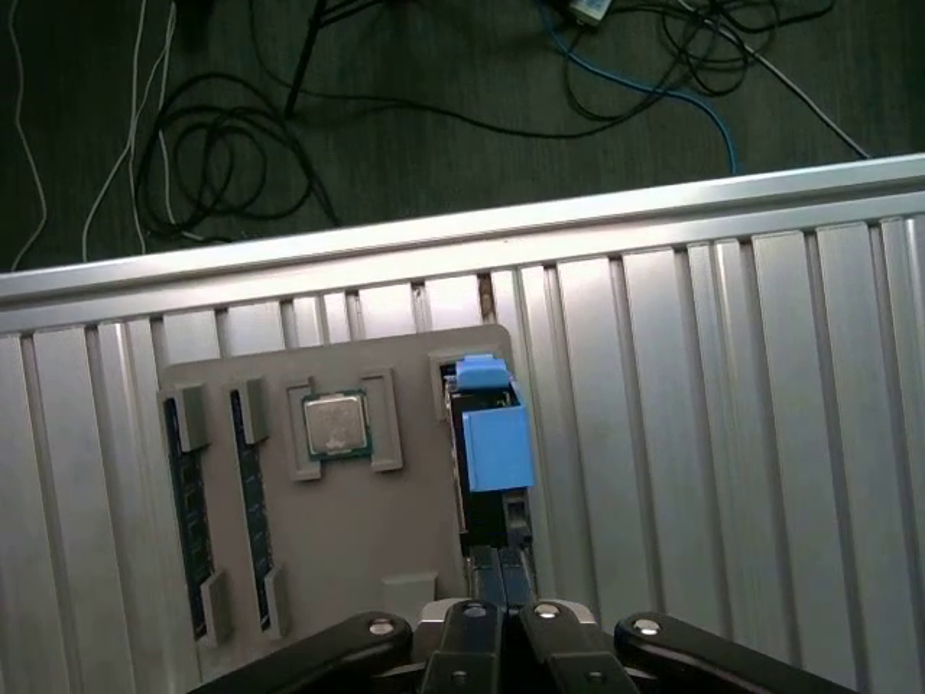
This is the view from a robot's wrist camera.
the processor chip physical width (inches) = 1.3
